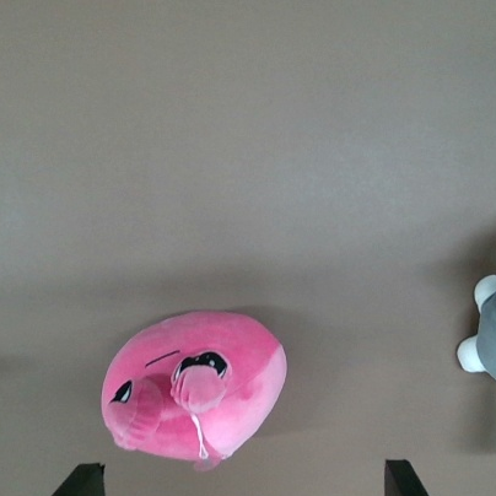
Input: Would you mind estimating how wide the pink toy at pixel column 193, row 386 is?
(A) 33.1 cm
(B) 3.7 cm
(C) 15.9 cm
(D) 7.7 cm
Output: C
